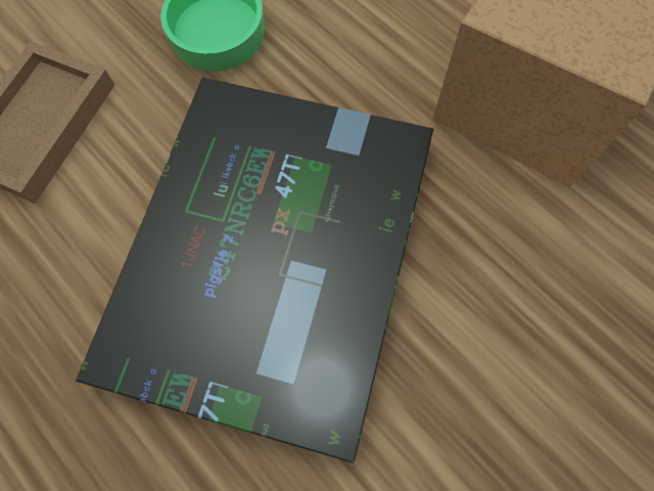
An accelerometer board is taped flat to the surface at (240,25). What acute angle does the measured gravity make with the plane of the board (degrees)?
90°
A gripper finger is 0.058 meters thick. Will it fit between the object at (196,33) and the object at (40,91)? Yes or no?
No
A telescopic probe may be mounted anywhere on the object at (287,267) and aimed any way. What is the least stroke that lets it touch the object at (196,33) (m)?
0.017 meters
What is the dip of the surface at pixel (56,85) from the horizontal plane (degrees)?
0°
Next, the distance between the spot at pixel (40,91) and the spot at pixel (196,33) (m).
0.099 meters
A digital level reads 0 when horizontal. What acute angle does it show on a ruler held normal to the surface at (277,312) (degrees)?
90°
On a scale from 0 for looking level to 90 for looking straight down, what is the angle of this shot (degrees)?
70°
